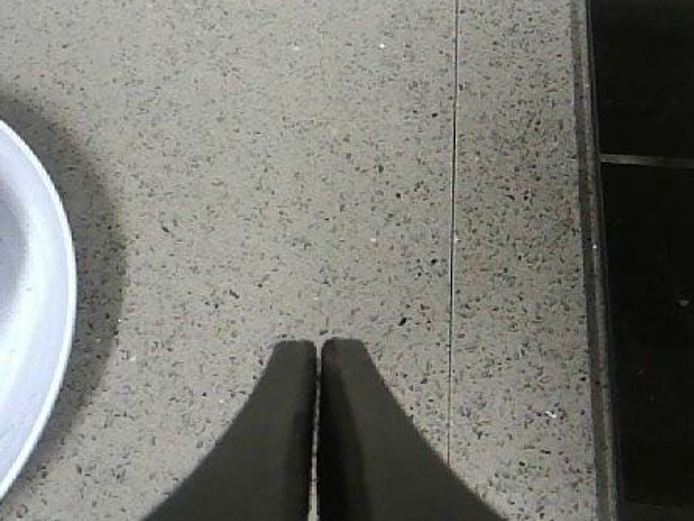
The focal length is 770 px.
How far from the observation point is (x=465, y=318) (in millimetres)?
307

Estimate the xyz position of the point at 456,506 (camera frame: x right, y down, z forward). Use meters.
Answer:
(0.010, 0.023, 0.076)

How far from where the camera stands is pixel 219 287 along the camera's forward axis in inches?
12.31

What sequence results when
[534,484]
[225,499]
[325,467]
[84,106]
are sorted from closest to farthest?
[225,499] → [325,467] → [534,484] → [84,106]

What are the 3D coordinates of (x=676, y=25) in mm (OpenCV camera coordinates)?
(153, -110, 360)

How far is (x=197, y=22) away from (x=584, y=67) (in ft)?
0.603

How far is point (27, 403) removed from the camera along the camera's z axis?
0.920 ft

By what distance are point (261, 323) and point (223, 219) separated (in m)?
0.050

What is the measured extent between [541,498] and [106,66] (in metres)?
0.263

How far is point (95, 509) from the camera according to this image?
282mm

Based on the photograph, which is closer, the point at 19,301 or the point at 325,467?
the point at 325,467

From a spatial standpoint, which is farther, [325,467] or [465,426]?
[465,426]

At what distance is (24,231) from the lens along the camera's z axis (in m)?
0.308

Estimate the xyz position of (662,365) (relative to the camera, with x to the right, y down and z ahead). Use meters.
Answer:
(0.118, 0.039, 0.299)

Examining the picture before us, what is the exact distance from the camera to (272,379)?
0.334 feet

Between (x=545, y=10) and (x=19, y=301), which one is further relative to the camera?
(x=545, y=10)

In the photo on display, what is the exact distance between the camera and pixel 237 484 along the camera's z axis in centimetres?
7.8

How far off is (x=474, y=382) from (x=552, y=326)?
0.039 m

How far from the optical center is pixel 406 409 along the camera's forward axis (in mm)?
294

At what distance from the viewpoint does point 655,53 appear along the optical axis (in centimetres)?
35.4

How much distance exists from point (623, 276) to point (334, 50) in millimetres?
163

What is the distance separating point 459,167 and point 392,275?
0.191ft

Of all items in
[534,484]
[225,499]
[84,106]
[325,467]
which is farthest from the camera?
[84,106]
